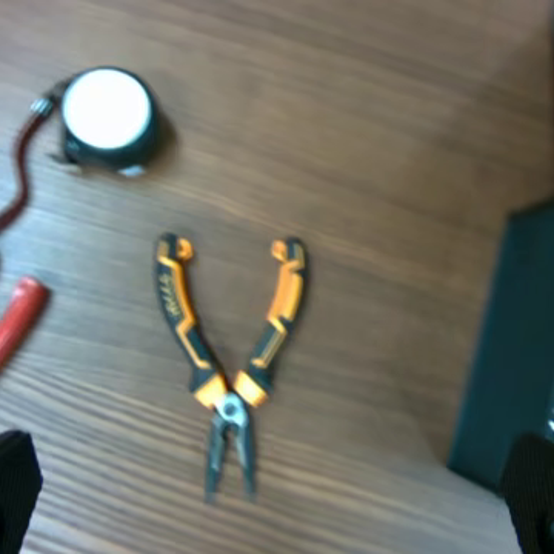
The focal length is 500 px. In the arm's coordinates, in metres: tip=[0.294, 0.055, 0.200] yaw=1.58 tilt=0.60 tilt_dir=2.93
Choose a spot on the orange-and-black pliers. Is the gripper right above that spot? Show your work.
Orange-and-black pliers: pixel (230, 411)
Where the gripper would land: (221, 378)
Error right in the picture ≈ 0.006 m
Error up in the picture ≈ -0.020 m
Picture right, in the arm's axes = (cos(yaw), sin(yaw)) = (cos(1.58), sin(1.58)) = (-0.009, 1.000)
Picture up, in the arm's axes = (-sin(yaw), cos(yaw)) = (-1.000, -0.009)
Move = error right · picture right + error up · picture up = 0.006 · (-0.009, 1.000) + (-0.020) · (-1.000, -0.009) = (0.020, 0.006) m
New position = tip + move = (0.294, 0.055) + (0.020, 0.006) = (0.314, 0.061) m
Length of the move = √(0.020² + 0.006²) = 0.021 m
Lined up (within 0.02 m)? 0.021 ≥ 0.02, so no
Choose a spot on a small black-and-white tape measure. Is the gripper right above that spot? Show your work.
Small black-and-white tape measure: pixel (110, 119)
Where the gripper would land: (221, 378)
Error right in the picture ≈ -0.065 m
Error up in the picture ≈ 0.142 m
Picture right, in the arm's axes = (cos(yaw), sin(yaw)) = (cos(1.58), sin(1.58)) = (-0.009, 1.000)
Picture up, in the arm's axes = (-sin(yaw), cos(yaw)) = (-1.000, -0.009)
Move = error right · picture right + error up · picture up = -0.065 · (-0.009, 1.000) + 0.142 · (-1.000, -0.009) = (-0.141, -0.066) m
New position = tip + move = (0.294, 0.055) + (-0.141, -0.066) = (0.153, -0.011) m
Length of the move = √((-0.141)² + (-0.066)²) = 0.156 m
Lined up (within 0.02 m)? 0.156 ≥ 0.02, so no
